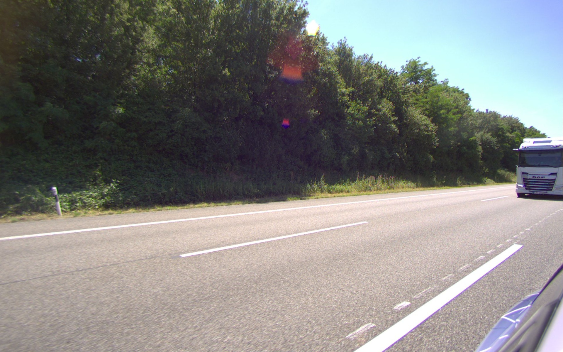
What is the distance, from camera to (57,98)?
578 inches

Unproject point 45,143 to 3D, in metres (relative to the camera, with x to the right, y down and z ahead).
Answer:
(-10.81, -1.33, 13.55)

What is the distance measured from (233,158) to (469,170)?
152 ft

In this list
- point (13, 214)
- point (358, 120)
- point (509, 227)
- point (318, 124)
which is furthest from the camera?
point (358, 120)

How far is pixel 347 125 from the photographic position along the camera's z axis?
1141 inches

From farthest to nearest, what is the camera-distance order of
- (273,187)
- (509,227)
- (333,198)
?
(273,187)
(333,198)
(509,227)

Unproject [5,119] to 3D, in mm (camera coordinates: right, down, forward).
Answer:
(-11785, -2205, 12603)

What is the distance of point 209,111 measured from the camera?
19.3 m

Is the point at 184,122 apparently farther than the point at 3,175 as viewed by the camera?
Yes

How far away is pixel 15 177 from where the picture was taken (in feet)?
38.9

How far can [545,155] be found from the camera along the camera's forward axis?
19909 mm

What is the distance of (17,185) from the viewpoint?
36.2 feet

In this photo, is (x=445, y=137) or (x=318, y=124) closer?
(x=318, y=124)

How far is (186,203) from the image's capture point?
47.7ft

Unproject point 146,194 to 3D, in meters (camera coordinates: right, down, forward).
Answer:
(-5.99, 0.96, 13.27)

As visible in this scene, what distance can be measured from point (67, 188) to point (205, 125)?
7.76m

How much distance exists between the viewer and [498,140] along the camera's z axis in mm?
58250

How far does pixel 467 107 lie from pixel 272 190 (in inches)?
1649

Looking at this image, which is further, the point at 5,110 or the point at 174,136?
the point at 174,136

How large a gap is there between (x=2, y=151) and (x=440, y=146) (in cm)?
4789

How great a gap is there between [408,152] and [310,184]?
69.6 feet

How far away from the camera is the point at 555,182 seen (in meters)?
18.2

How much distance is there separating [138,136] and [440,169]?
40.5m
